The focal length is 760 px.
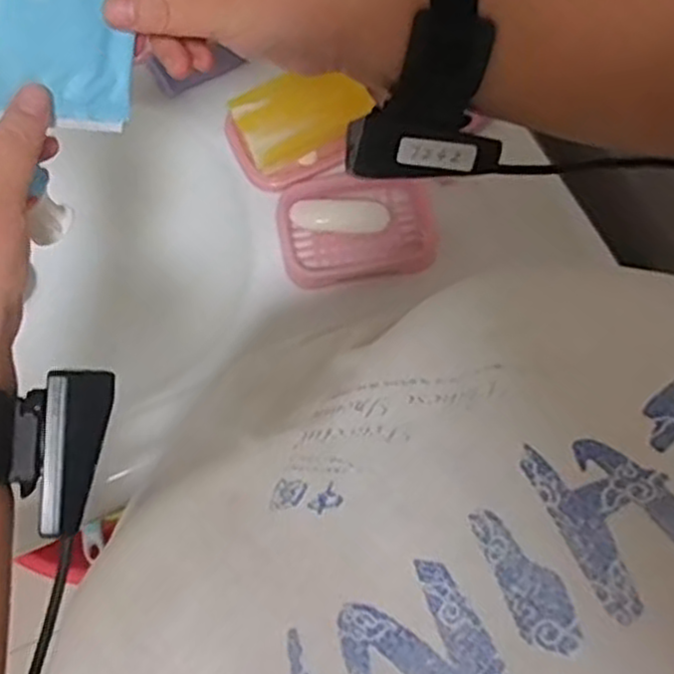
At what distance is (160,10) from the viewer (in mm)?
311

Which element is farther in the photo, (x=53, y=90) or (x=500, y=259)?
(x=500, y=259)

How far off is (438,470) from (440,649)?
0.165 feet

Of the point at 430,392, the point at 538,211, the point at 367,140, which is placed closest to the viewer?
the point at 430,392

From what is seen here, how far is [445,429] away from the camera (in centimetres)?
24.2

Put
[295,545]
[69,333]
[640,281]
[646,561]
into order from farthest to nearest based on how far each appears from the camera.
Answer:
[69,333]
[640,281]
[295,545]
[646,561]

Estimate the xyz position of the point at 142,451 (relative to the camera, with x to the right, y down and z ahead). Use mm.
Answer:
(-142, 82, 554)

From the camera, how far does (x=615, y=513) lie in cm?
20.9

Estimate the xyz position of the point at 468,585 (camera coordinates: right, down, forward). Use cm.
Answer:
(3.0, 5.9, 20.4)

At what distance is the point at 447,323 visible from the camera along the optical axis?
0.274 m

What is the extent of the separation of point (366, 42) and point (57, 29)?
13.7 centimetres

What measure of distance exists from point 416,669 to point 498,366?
0.306 feet

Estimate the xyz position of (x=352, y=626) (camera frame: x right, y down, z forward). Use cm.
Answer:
(0.2, 7.0, 20.1)

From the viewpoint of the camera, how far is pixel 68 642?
237mm

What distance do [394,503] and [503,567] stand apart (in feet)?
0.120

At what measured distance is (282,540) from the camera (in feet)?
0.740

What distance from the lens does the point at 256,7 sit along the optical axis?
12.62 inches

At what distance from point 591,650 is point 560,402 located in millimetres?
74

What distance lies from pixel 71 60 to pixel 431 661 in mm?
267

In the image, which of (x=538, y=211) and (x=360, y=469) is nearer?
(x=360, y=469)

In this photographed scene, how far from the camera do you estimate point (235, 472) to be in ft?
0.840

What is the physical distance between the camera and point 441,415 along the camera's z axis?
0.246 metres

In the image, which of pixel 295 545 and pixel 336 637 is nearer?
pixel 336 637
